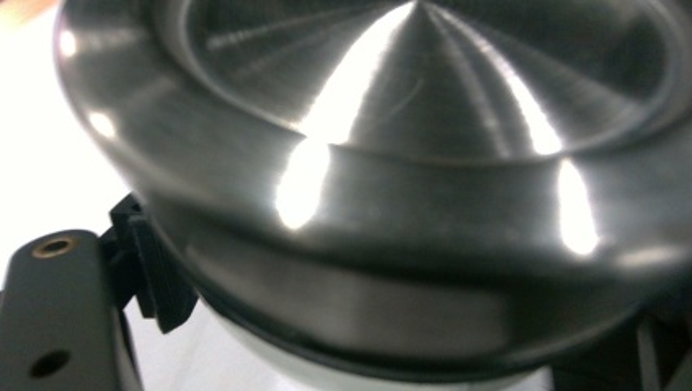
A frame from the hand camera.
Distance of the point at <80, 188> from camera < 10 centimeters?
Answer: No
Distance of the point at <69, 248> from camera < 11 centimeters?
Answer: Yes
Distance of the point at <28, 346> from camera < 3 centimeters?
Answer: No
Distance of the point at <62, 191> from camera < 20 centimeters?
Answer: No
Distance of the point at <0, 142> from camera < 19 centimeters?
Answer: No
Distance of the point at <105, 267> from camera < 10 centimeters?
Answer: Yes
How far is the point at <69, 248> from the point at <28, 346>? Report lengths in cm.
Answer: 2.3 centimeters
The point at <126, 263> — depth? Report lengths in cm.
Answer: 7.1 centimeters
